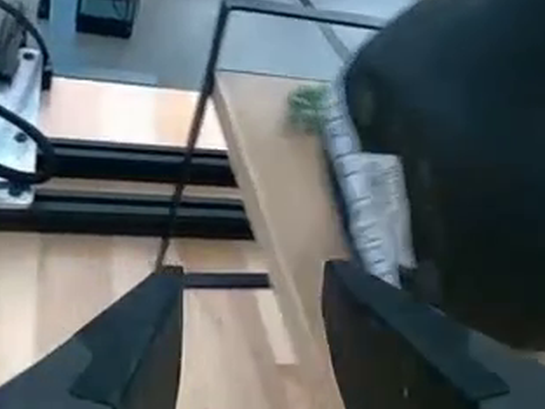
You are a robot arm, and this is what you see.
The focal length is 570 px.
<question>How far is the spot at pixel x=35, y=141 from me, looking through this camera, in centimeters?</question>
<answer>The depth is 37.1 cm.</answer>
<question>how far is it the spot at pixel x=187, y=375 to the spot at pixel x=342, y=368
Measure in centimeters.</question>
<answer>I get 22.4 cm.</answer>
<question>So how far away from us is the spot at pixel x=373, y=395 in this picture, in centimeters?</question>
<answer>About 8.5 cm from the camera.</answer>
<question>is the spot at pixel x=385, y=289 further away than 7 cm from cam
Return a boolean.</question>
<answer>True</answer>
